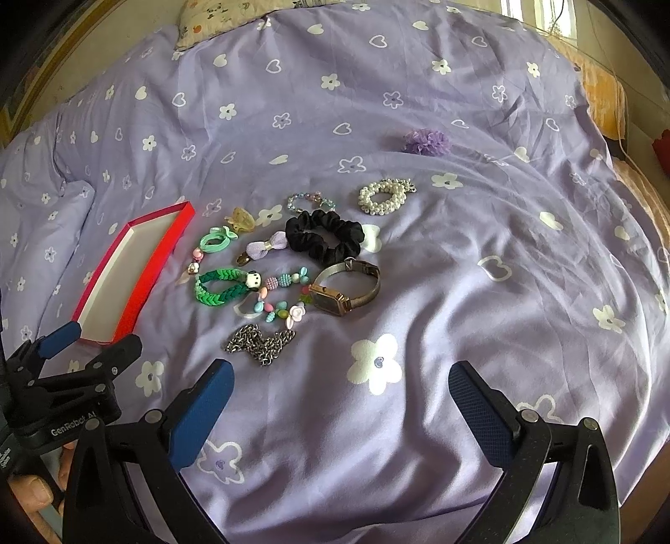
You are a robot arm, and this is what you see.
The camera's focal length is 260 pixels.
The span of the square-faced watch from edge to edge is 2.6 in.
